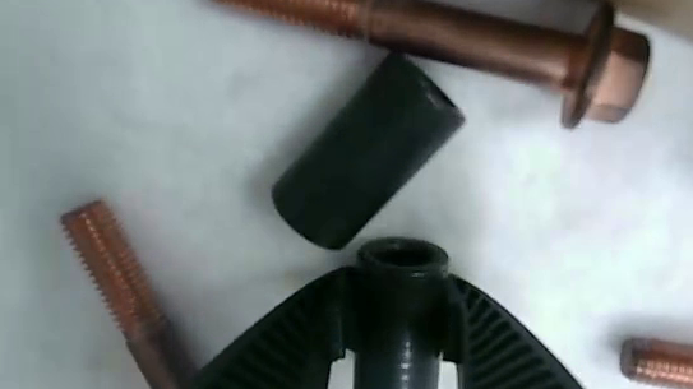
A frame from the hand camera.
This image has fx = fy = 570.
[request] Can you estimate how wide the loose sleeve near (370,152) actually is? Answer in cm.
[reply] 1.7 centimetres
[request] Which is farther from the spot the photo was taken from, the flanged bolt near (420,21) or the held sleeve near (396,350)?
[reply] the held sleeve
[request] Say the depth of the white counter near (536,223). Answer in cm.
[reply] 11.0 centimetres
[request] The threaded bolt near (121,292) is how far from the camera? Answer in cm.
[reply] 11.5 centimetres
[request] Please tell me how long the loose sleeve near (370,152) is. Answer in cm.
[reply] 3.6 centimetres
